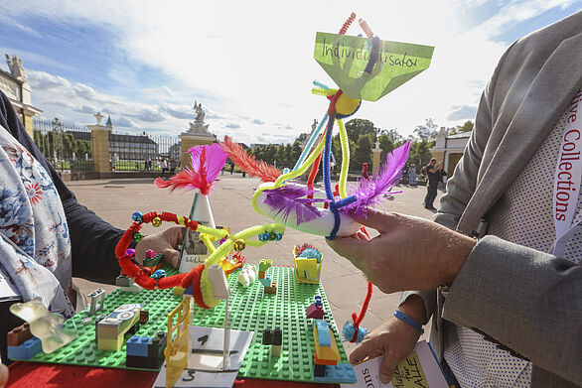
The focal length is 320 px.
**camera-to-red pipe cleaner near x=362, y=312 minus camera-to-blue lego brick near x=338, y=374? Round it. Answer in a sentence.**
The distance from the camera to the red pipe cleaner near x=362, y=312 exceeds that to the blue lego brick near x=338, y=374 by 7 cm.

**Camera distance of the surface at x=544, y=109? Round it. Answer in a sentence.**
The range from the camera to the surface at x=544, y=109 is 27 cm.

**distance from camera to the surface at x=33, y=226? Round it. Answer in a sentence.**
From the viewpoint of this photo, the surface at x=33, y=226 is 32 cm away.

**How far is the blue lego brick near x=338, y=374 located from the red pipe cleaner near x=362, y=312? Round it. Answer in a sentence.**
A string stretched from the blue lego brick near x=338, y=374 to the red pipe cleaner near x=362, y=312 would measure 8 cm.

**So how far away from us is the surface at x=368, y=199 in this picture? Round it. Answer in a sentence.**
The z-distance from the camera to the surface at x=368, y=199 is 25 cm.

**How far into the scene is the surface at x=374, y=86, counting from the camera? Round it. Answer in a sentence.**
The z-distance from the camera to the surface at x=374, y=86 is 23 cm.

